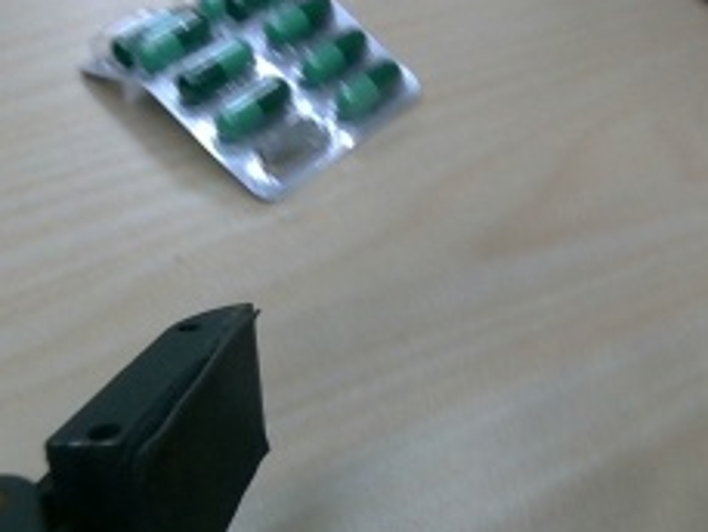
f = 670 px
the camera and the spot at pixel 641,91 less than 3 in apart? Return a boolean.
false
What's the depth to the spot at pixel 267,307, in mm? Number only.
146
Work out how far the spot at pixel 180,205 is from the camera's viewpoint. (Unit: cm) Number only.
16.6
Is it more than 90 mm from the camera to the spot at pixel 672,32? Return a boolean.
true
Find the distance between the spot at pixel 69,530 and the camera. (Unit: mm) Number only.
67
